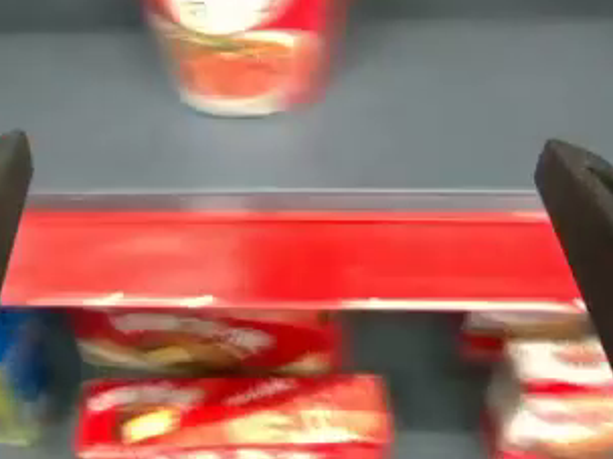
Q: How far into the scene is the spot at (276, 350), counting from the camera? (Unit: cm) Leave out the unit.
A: 62.9
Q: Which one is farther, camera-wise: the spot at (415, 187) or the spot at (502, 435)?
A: spot at (502, 435)
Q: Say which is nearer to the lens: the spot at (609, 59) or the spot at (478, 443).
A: spot at (609, 59)
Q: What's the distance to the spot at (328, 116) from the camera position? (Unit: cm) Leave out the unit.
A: 30.2
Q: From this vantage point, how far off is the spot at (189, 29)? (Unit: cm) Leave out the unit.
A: 25.8
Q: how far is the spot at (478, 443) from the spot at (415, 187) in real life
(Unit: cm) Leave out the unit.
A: 46.8
